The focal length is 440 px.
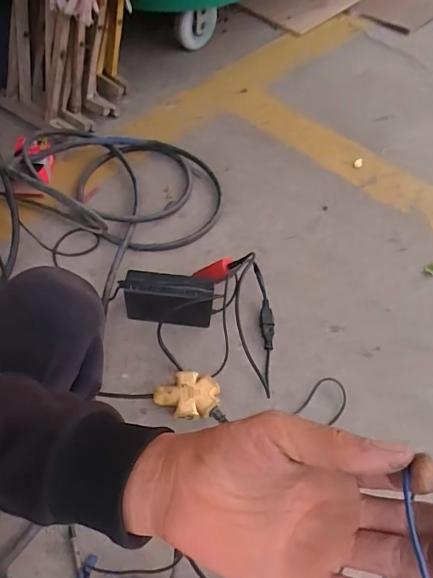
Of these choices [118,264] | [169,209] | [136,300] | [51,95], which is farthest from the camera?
[51,95]

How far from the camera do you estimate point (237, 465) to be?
0.219 metres

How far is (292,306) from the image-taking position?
0.938 metres

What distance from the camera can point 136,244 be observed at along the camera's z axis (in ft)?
3.218

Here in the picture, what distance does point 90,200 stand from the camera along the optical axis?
107.1 cm

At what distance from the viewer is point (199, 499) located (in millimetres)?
222

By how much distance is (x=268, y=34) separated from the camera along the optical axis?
1554 mm

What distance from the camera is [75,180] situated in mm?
1220

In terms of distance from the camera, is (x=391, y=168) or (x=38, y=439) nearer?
(x=38, y=439)

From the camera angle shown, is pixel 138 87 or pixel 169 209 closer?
pixel 169 209

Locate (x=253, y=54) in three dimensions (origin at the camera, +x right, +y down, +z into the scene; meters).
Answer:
(0.103, -0.716, 1.489)

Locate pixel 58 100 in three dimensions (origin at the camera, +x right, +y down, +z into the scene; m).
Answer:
(-0.413, -0.478, 1.157)

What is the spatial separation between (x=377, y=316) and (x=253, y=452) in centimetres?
77.7

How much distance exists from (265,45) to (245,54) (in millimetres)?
67

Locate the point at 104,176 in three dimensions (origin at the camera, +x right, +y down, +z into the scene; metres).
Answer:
(-0.288, -0.280, 1.132)

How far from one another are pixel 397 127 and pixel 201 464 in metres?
1.278

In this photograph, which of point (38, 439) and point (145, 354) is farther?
point (145, 354)

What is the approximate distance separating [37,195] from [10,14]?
44.1 cm

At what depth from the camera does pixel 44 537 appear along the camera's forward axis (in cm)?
63.5

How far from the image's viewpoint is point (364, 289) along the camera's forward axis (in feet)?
3.173

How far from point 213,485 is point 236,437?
0.027m

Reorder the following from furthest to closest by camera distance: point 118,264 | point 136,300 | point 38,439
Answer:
point 118,264 → point 136,300 → point 38,439

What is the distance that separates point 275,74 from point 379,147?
386 mm
